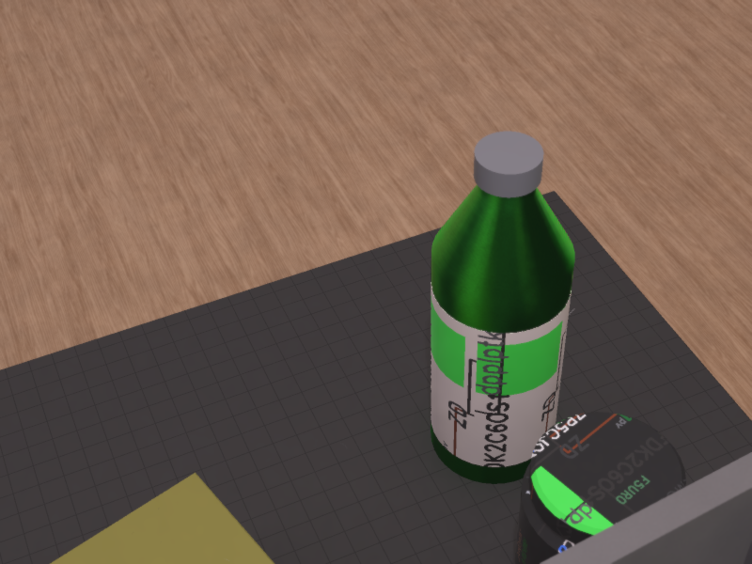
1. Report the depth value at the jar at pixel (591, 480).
The distance between the camera and the jar at pixel (591, 480) comes out to 0.504m.
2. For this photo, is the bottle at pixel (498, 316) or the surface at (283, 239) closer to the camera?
Weighing the bottle at pixel (498, 316) against the surface at (283, 239) for camera distance, the nearer is the bottle at pixel (498, 316).
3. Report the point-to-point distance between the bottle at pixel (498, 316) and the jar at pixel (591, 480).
Going straight from the bottle at pixel (498, 316) to the jar at pixel (591, 480) covers 0.086m.
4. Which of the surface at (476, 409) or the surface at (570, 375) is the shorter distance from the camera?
In this photo, of the surface at (476, 409) and the surface at (570, 375), the one closer to the camera is the surface at (476, 409).
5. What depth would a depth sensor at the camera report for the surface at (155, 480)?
Along the camera's viewing axis, the surface at (155, 480) is 0.642m out.
